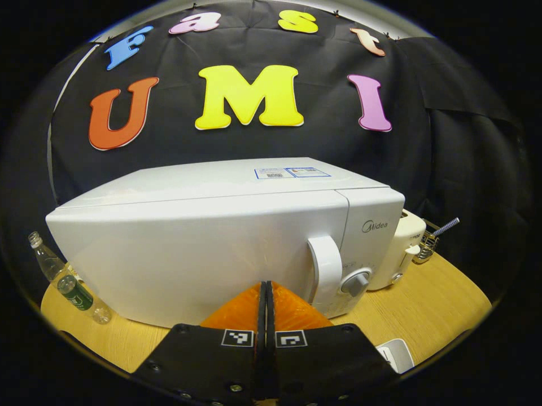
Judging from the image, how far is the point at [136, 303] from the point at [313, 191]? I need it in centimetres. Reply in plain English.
The estimated distance from the point at [313, 191] to the point at [136, 303] is 24.9 centimetres.
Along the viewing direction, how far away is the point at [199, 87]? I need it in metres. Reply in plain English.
From the viewpoint of this photo, the point at [199, 87] is 0.421 metres away.
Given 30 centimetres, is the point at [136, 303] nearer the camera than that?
Yes.
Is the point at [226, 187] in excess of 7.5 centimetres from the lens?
Yes.
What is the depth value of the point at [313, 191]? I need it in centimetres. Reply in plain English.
The z-distance from the camera to the point at [313, 191] is 14.7 centimetres.
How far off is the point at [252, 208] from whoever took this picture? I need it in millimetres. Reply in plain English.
Looking through the camera, the point at [252, 208] is about 119 millimetres away.
